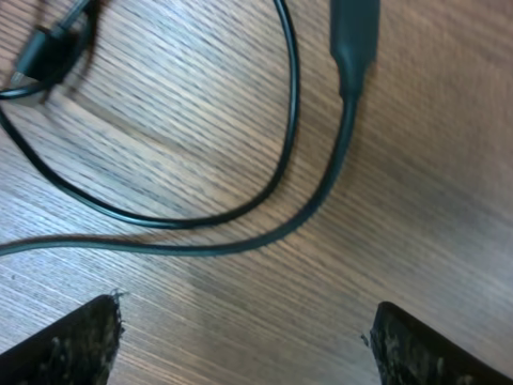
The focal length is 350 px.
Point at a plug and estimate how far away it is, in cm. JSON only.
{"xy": [358, 19], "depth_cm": 11.3}
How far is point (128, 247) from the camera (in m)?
0.146
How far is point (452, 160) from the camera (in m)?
0.130
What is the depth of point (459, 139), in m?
0.127
